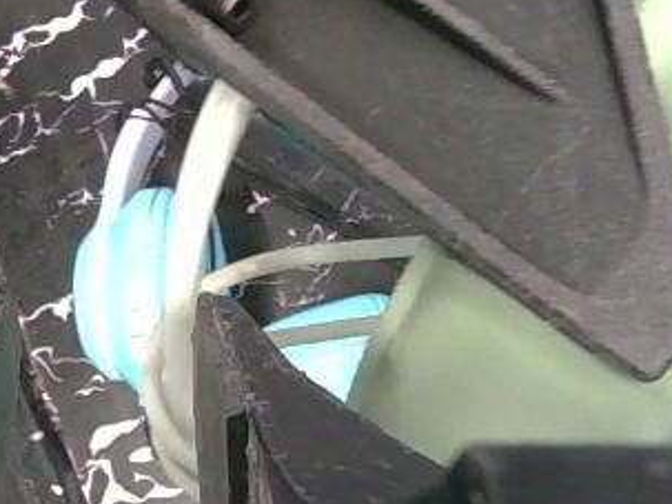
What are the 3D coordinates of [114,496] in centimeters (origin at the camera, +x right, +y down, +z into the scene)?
(-10.3, 11.2, 43.7)

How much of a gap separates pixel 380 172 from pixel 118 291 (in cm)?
25.4

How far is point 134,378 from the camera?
14.52 inches

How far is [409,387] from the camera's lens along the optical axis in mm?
142

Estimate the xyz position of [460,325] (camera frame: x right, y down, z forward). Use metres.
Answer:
(0.016, 0.010, 0.137)

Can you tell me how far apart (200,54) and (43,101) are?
13.80 inches

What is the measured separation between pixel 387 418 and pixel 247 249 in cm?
29.8

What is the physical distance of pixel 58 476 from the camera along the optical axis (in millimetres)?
441

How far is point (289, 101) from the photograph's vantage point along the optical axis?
0.13 meters

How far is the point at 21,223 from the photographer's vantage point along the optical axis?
452 mm

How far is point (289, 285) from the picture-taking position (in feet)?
1.42

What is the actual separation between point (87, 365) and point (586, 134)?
1.162ft

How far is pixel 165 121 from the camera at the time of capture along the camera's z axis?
1.345 ft

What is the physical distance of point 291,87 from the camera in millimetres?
131

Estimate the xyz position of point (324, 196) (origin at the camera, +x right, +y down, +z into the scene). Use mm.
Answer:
(-7, -25, 435)

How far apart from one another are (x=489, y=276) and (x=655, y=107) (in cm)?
2.9

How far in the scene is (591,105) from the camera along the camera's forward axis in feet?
0.42
